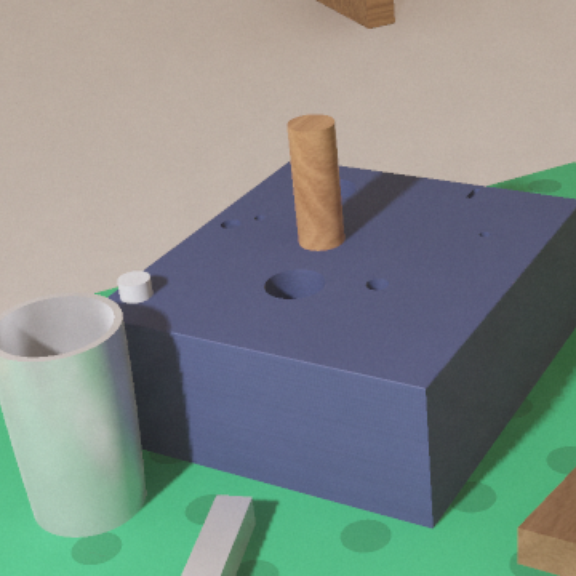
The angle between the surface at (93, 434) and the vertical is 2 deg.
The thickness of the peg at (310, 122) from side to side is 25 millimeters.
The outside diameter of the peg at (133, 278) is 17 millimeters.
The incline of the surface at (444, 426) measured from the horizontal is 90 deg.
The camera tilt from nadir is 62 deg.
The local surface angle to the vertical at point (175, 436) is 0 deg.
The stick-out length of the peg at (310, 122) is 69 millimeters.
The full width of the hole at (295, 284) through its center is 32 millimeters.
